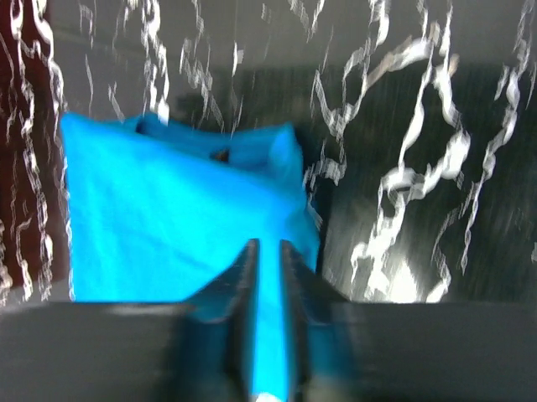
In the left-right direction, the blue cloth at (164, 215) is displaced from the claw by 8 cm to the left.
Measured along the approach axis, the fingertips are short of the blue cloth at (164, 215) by 8 cm.
